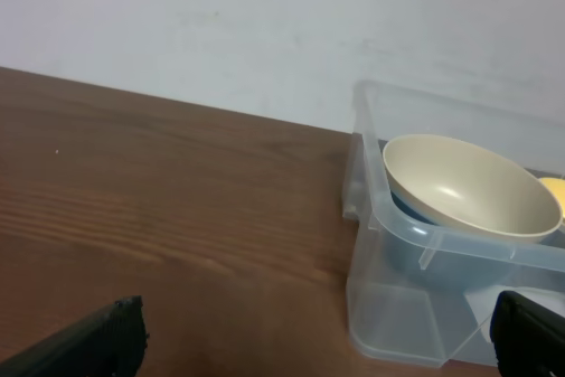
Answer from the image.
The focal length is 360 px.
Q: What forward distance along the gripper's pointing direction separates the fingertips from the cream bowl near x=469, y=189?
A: Approximately 0.282 metres
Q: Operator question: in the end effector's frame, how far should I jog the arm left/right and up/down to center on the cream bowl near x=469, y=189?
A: Right by 0.172 metres, down by 0.107 metres
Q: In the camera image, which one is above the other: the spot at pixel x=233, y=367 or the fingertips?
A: The fingertips
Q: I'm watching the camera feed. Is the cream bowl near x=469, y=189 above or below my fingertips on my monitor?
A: Above
